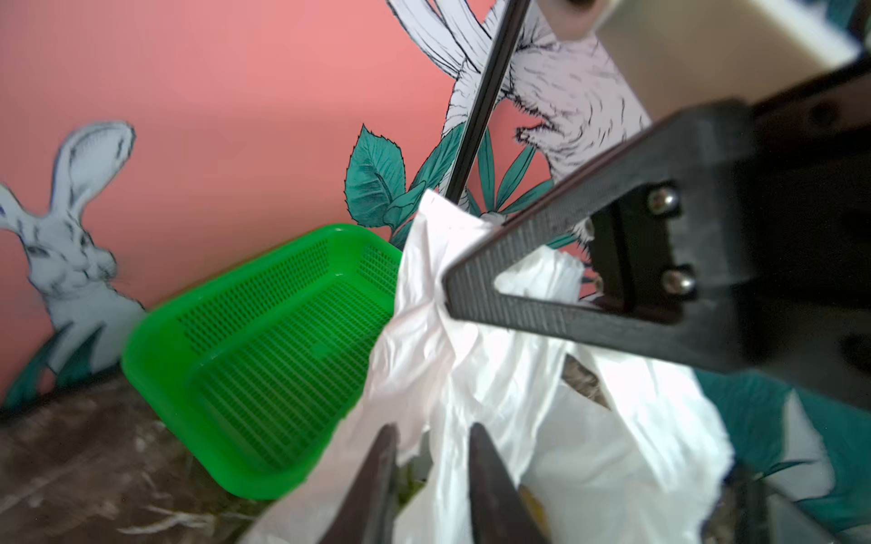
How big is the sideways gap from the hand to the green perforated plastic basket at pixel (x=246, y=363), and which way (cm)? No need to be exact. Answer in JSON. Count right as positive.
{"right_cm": -26}
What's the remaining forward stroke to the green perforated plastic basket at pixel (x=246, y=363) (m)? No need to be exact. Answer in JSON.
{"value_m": 0.27}
